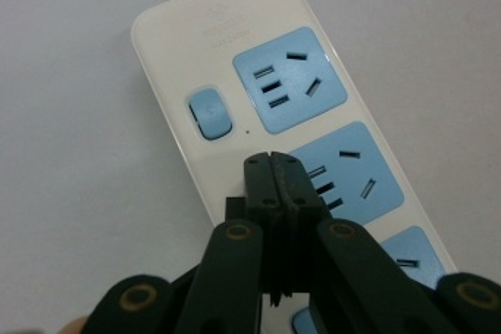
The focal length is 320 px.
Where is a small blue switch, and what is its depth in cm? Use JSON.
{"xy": [209, 114], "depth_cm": 11.6}
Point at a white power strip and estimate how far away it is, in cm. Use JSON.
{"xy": [278, 119], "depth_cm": 11.7}
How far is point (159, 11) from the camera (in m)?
0.125
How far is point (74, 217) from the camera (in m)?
0.138
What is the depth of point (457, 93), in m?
0.155
